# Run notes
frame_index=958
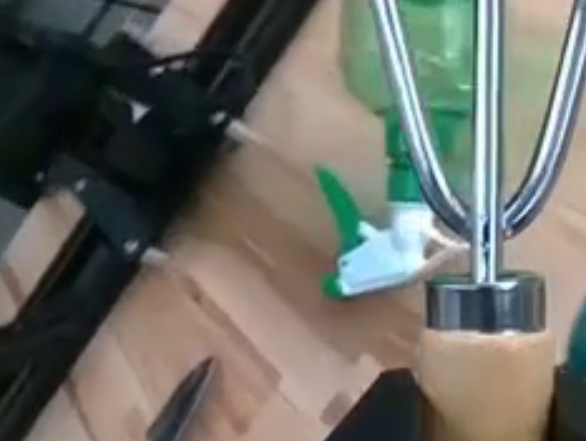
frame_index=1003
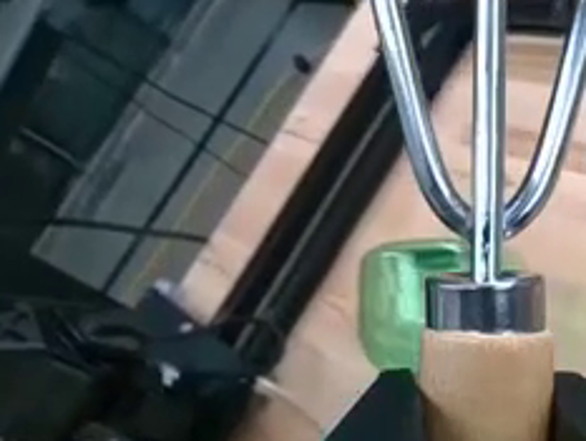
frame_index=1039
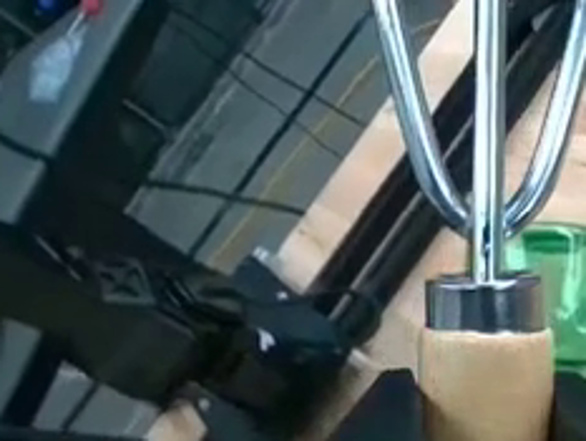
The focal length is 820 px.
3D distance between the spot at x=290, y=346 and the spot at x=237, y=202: 250 centimeters
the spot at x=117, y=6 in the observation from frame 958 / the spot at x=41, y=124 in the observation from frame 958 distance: 257 centimeters
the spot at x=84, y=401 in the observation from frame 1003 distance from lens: 52 centimeters
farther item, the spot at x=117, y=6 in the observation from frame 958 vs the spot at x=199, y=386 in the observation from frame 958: the spot at x=117, y=6 in the observation from frame 958
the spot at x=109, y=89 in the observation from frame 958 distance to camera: 57 centimeters
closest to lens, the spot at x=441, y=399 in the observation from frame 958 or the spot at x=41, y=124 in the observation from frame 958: the spot at x=441, y=399 in the observation from frame 958
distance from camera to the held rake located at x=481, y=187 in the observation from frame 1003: 10 centimeters
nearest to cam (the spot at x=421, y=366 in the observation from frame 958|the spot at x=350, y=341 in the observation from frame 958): the spot at x=421, y=366 in the observation from frame 958
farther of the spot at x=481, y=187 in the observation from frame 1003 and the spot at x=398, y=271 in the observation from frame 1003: the spot at x=398, y=271 in the observation from frame 1003
